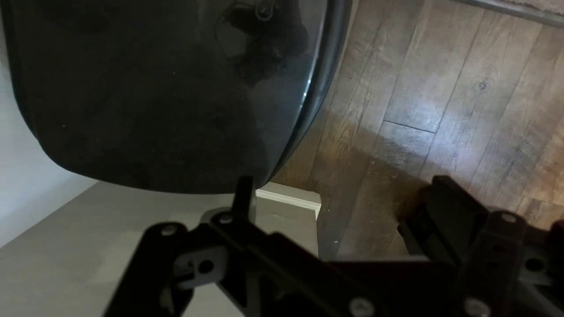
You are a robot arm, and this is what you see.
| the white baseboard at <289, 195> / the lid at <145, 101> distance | 27.4 inches |
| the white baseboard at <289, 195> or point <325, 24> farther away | the white baseboard at <289, 195> |
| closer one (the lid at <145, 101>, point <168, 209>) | the lid at <145, 101> |
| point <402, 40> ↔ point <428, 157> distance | 13.9 inches |
